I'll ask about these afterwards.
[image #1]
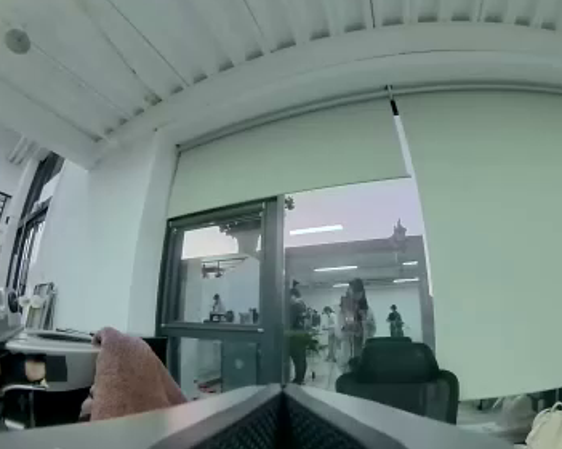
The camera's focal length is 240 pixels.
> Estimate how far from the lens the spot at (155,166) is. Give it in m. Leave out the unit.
1.9
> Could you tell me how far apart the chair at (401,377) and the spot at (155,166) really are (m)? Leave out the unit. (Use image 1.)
2.2
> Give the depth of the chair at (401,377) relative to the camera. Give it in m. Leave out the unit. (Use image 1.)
0.8
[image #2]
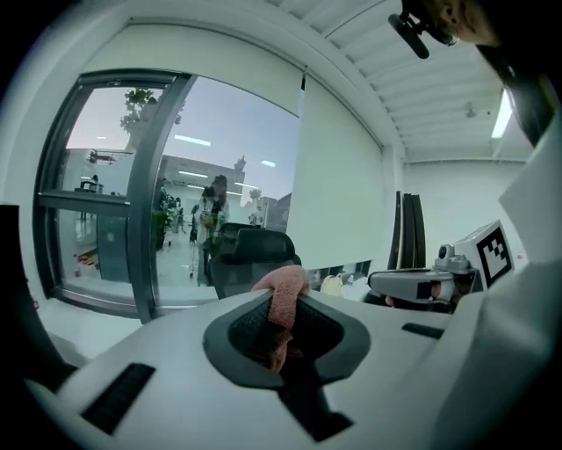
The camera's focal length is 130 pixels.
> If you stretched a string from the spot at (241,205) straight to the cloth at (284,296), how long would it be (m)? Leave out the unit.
0.8
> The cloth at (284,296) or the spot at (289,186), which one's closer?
cloth at (284,296)
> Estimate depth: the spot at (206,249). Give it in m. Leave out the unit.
0.8
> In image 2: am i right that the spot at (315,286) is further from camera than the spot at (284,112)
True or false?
True
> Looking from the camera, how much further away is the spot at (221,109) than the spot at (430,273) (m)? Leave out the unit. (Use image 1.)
0.8
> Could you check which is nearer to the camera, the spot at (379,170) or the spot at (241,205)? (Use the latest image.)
spot at (241,205)
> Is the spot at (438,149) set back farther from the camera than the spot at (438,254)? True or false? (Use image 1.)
True
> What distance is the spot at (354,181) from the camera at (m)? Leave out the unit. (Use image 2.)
1.3
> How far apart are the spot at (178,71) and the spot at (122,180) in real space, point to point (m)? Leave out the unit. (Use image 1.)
1.0
